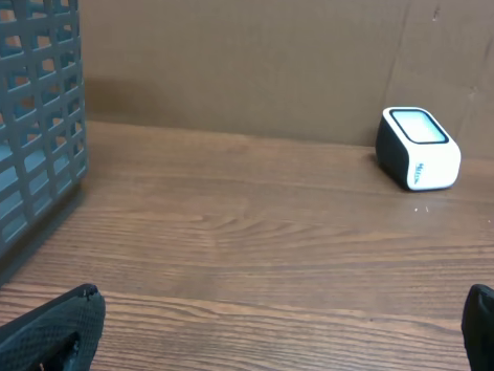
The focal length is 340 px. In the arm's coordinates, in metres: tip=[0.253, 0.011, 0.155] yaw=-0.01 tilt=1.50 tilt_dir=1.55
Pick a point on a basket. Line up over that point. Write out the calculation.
Basket: at (13, 83)
Spot straight below the gripper: below the picture
Error right in the picture ≈ -0.207 m
Error up in the picture ≈ 0.202 m
Picture right, in the arm's axes = (cos(yaw), sin(yaw)) = (cos(-0.01), sin(-0.01)) = (1.000, -0.010)
Picture up, in the arm's axes = (-sin(yaw), cos(yaw)) = (0.010, 1.000)
Move = error right × picture right + error up × picture up = -0.207 × (1.000, -0.010) + 0.202 × (0.010, 1.000) = (-0.205, 0.204) m
New position = tip + move = (0.253, 0.011) + (-0.205, 0.204) = (0.048, 0.215) m
Length of the move = √((-0.205)² + 0.204²) = 0.289 m
Lined up to begin with (within 0.02 m)? 0.289 ≥ 0.02, so no
